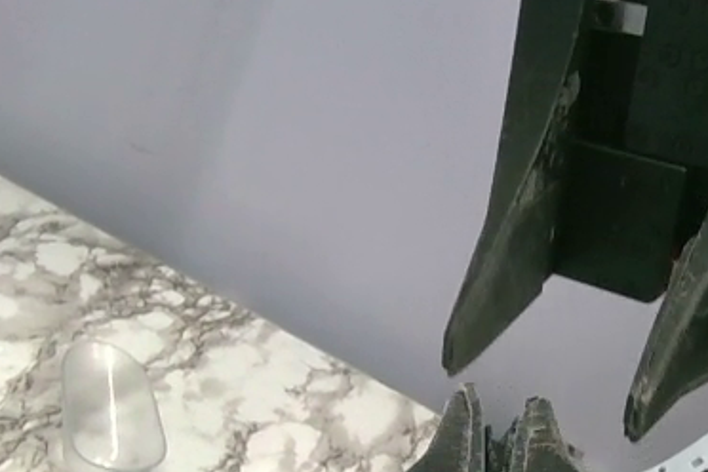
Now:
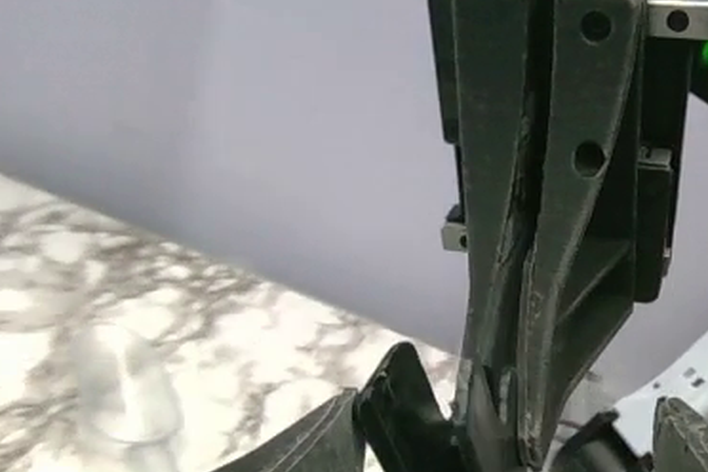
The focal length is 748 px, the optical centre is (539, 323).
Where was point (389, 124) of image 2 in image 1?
[407, 178]
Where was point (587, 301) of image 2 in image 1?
moved
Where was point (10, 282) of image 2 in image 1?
[0, 287]
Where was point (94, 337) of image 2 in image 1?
[87, 353]
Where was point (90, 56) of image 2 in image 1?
[117, 73]
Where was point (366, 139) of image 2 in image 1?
[382, 190]
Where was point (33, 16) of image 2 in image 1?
[67, 27]
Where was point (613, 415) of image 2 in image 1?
out of view
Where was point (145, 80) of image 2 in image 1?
[169, 104]
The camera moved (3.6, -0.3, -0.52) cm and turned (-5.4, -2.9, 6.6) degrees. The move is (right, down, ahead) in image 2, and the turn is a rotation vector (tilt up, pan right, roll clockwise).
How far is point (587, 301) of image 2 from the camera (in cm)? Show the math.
In image 1: it moved, so can't triangulate
Depth by eye ~ 23.0 cm
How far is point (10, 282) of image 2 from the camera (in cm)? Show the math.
In image 1: (0, 287)
Lens distortion: too large to triangulate
Depth by eye ~ 62.1 cm
